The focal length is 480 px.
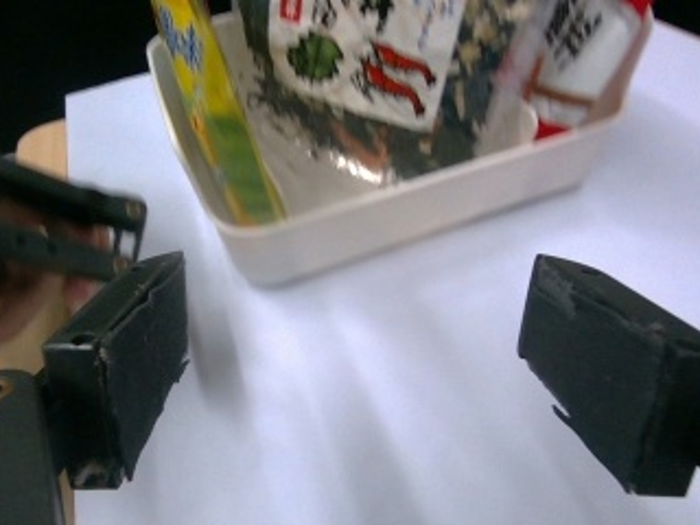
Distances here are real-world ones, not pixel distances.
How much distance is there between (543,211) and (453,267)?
0.07 m

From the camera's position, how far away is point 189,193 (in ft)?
1.01

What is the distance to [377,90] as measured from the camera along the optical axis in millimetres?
242

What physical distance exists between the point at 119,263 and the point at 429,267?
15.5 cm

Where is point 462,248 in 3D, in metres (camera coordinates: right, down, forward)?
(0.060, -0.008, 0.264)

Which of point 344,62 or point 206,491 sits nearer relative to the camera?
point 206,491

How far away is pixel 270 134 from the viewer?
297mm

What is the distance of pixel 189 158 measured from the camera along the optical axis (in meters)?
0.20

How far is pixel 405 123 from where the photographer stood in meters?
0.24

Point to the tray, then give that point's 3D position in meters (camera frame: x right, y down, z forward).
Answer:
(392,219), at (0.020, -0.021, 0.235)

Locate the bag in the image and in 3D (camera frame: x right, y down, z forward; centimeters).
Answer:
(370, 66), at (1.0, -9.7, 23.6)

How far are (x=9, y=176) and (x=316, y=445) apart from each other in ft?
0.50

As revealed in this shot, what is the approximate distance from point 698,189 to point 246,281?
0.26 m

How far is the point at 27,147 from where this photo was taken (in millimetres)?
397

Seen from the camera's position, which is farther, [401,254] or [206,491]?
[401,254]

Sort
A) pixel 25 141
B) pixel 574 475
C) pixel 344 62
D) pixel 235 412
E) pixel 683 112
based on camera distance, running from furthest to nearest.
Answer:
pixel 25 141, pixel 683 112, pixel 344 62, pixel 235 412, pixel 574 475

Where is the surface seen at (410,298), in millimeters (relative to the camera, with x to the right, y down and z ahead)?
(30, 18, 244)

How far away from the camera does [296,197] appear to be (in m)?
0.29

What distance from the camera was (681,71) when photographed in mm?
373

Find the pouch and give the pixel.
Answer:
(217,108)
